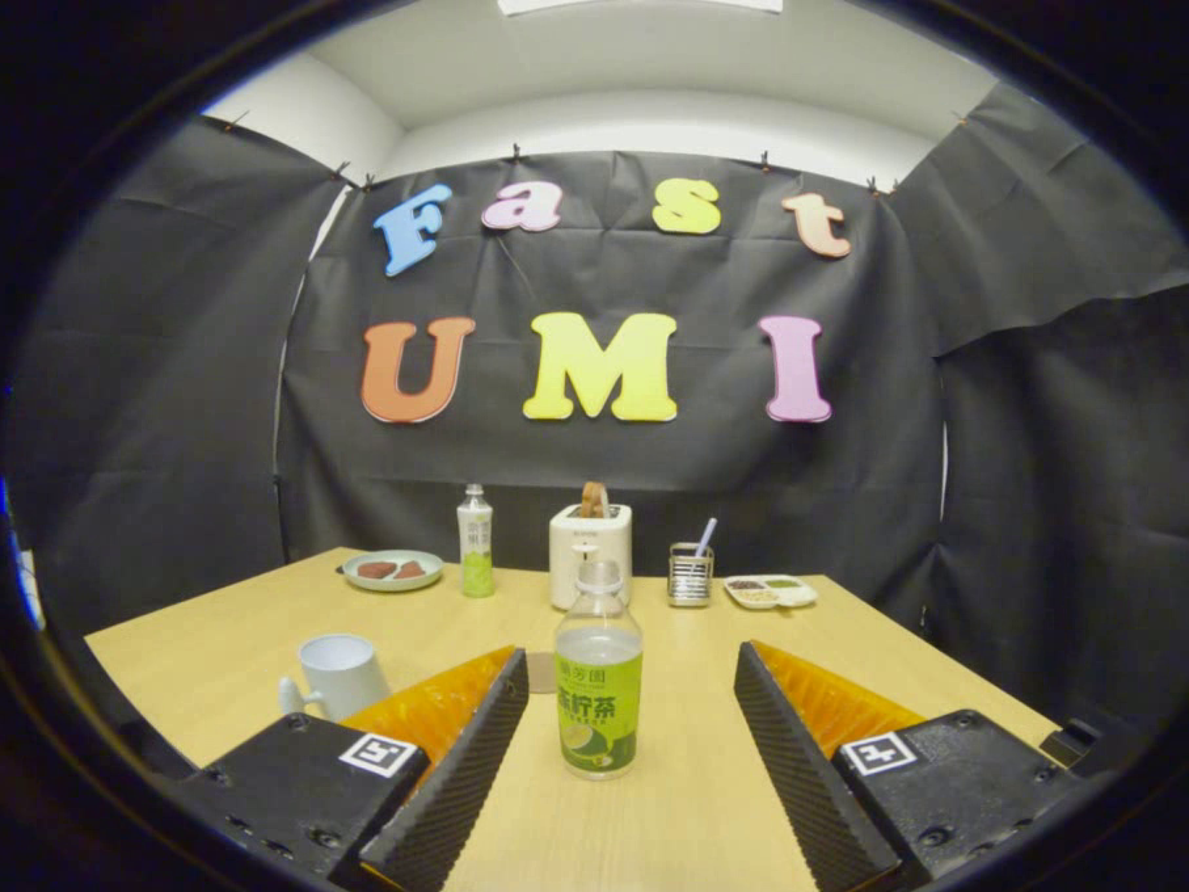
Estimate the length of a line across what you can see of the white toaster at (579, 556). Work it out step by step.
Real size ≈ 12.5 cm
Endpoints: (549, 556), (631, 556)
Size in pixels = 631 - 549 = 82 px
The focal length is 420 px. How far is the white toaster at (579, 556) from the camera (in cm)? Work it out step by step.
Depth = focal length × real size / size in pixels = 420 × 12.5 / 82 = 64.0 cm
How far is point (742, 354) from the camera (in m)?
0.894
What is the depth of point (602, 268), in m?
0.885
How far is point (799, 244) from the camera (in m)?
0.891
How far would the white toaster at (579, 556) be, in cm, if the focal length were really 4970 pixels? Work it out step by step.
Depth = focal length × real size / size in pixels = 4970 × 12.5 / 82 = 757.6 cm
